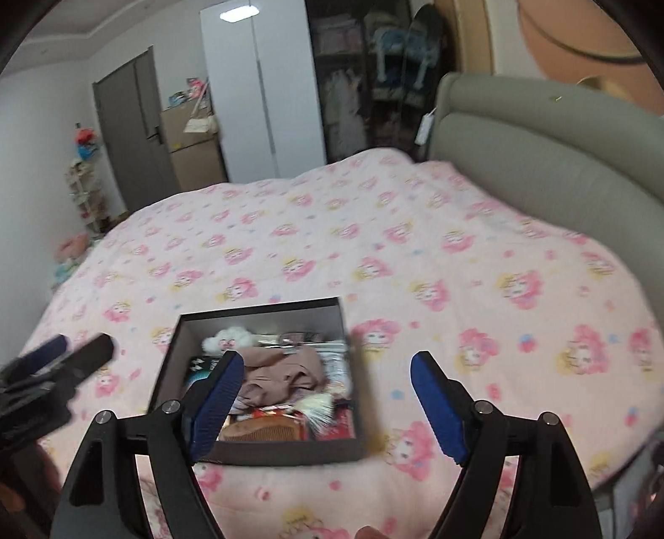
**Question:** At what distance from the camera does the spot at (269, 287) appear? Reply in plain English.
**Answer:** About 60.5 cm from the camera.

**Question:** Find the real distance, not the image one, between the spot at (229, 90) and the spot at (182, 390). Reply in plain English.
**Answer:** The distance is about 196.7 cm.

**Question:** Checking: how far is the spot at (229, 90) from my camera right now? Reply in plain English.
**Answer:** Roughly 147.6 cm.

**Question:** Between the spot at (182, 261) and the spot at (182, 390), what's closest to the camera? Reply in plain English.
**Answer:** The spot at (182, 390).

